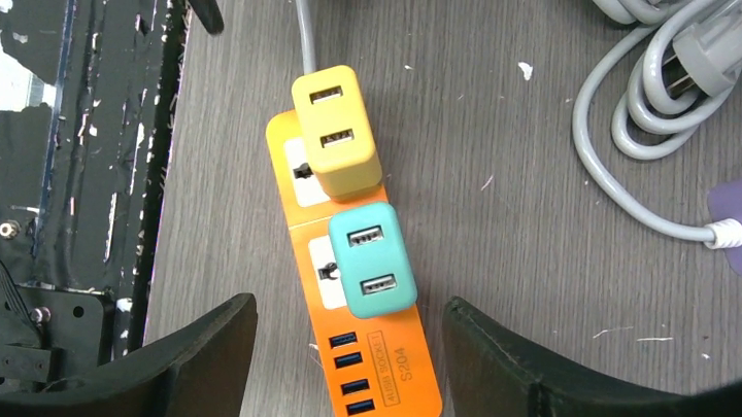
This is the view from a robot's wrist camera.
Question: In a sideways sweep starting at the far right edge of the camera view, does the gripper line up with the grey plug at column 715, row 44 after or before its current spot?
(a) before
(b) after
Answer: (a)

Question: After rotating the image a quarter turn to the left, would the grey plug sit below or above the teal USB adapter?
(a) below
(b) above
Answer: (b)

